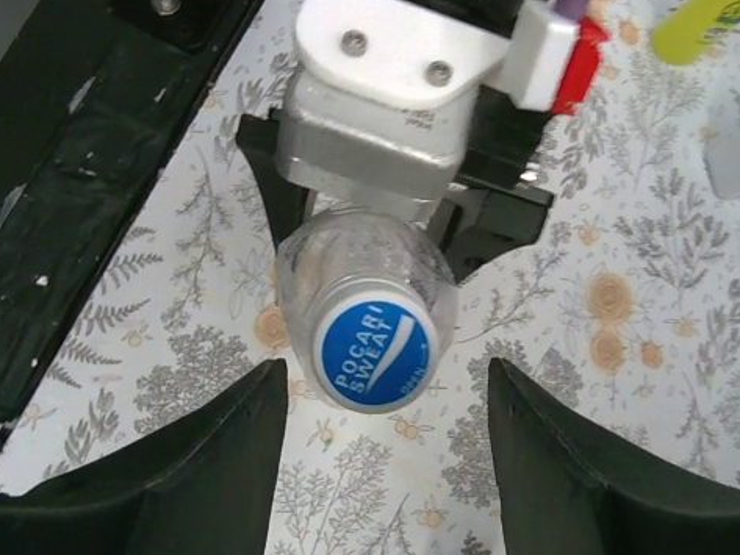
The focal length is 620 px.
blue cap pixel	(377, 346)
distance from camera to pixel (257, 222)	42.9 centimeters
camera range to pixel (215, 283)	41.7 centimeters
